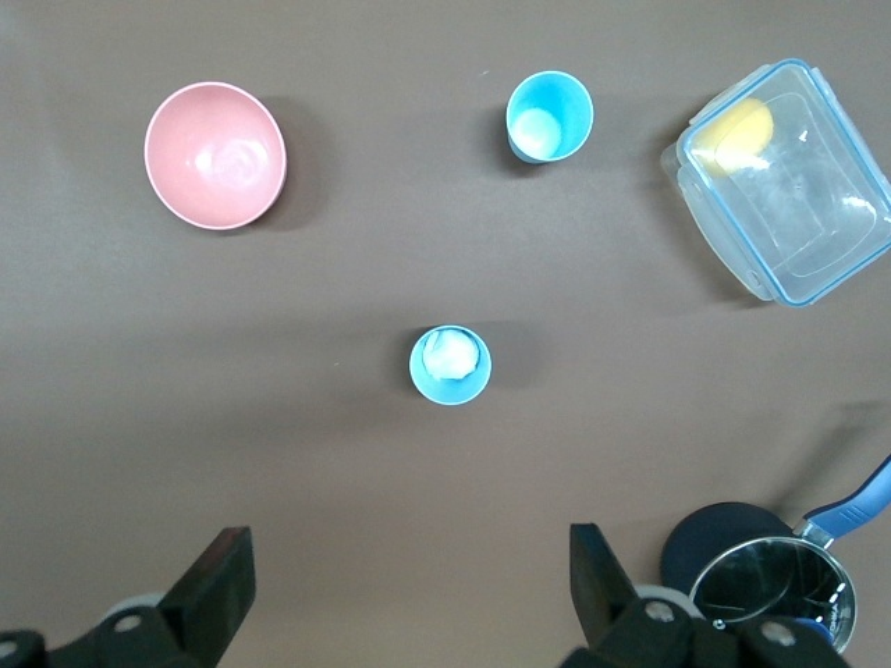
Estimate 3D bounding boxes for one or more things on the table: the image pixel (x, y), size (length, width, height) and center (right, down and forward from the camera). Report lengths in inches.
blue cup: [550, 114], [3.0, 2.9, 2.6], [3.7, -8.1, 20.3] in
pink bowl: [215, 155], [5.2, 4.9, 1.9], [-8.7, -6.8, 21.0] in
blue cup: [451, 393], [3.1, 3.0, 2.1], [0.2, 1.2, 22.0] in

